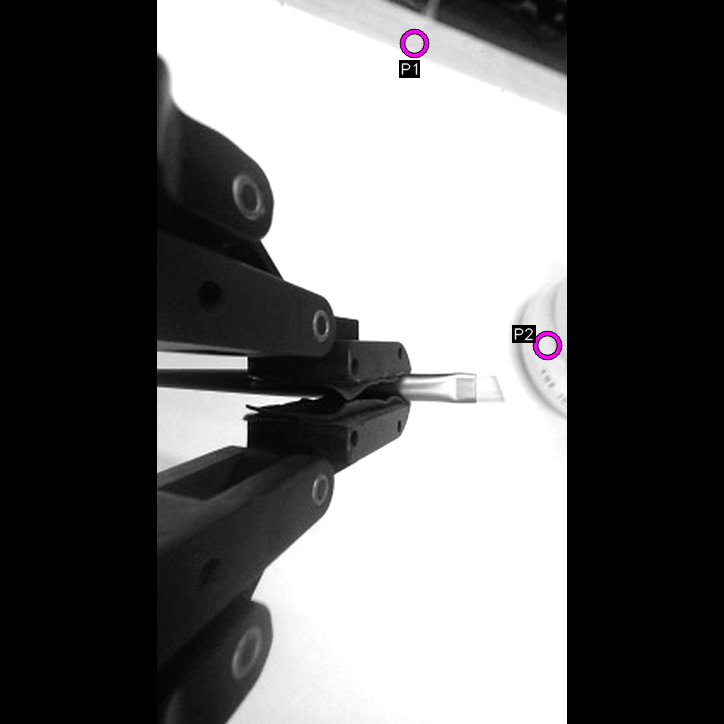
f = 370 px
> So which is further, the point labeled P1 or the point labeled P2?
The point labeled P1.
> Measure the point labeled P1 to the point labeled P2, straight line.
0.335 metres.
